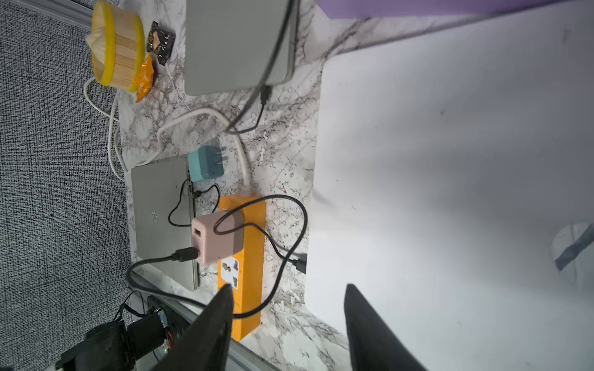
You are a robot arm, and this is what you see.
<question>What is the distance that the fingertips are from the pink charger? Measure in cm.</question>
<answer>12.6 cm.</answer>
